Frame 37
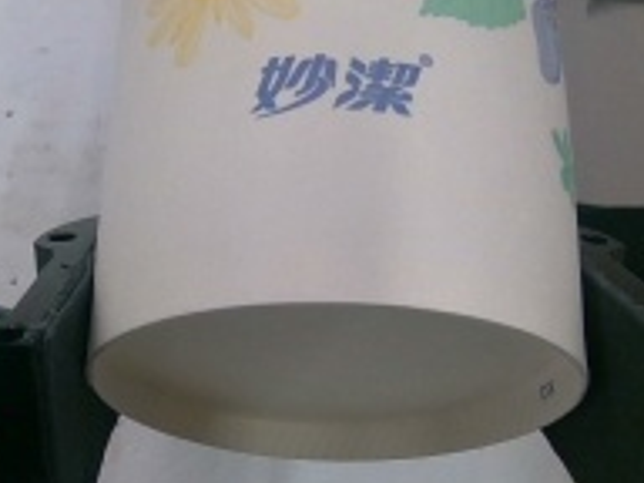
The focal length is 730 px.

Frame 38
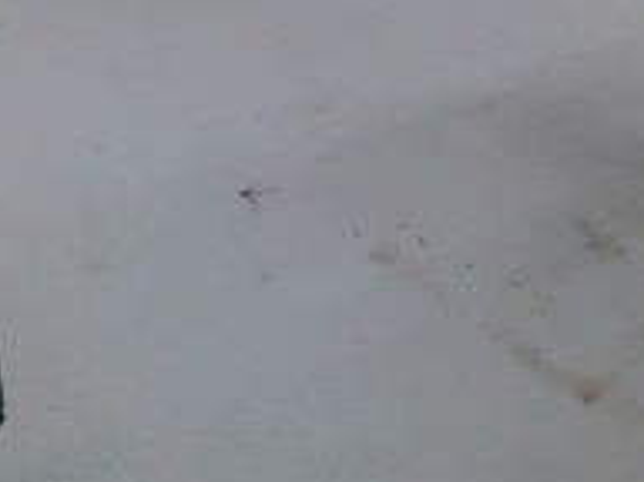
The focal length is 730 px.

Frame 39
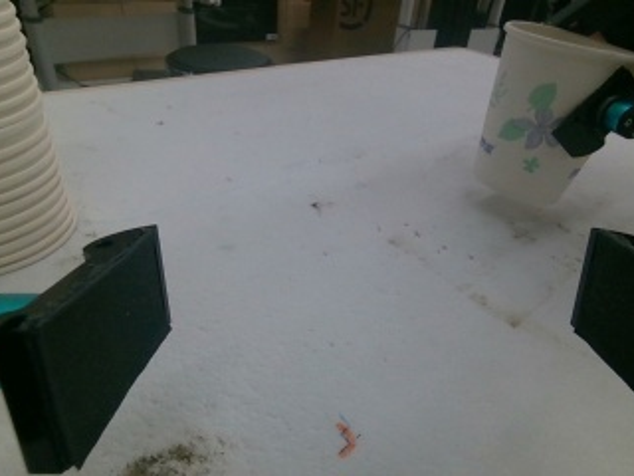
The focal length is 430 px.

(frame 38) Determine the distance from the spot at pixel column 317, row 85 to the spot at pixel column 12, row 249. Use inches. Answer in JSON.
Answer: {"value_in": 6.5}
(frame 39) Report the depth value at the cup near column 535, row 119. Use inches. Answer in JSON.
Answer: {"value_in": 8.4}
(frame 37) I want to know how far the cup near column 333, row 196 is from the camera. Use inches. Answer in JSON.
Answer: {"value_in": 2.5}
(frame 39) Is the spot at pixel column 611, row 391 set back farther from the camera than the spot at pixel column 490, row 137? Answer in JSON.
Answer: {"value": false}
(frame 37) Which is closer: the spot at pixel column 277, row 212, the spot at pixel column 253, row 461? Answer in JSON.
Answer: {"value": "spot at pixel column 277, row 212"}
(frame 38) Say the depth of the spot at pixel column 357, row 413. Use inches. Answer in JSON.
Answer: {"value_in": 6.6}
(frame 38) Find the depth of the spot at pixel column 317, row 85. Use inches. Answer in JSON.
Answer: {"value_in": 12.8}
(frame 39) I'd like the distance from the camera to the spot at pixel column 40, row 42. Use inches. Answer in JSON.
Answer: {"value_in": 56.2}
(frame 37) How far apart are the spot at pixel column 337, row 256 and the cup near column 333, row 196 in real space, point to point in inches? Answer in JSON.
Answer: {"value_in": 0.2}
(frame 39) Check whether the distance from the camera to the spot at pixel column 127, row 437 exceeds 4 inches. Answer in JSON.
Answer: {"value": true}
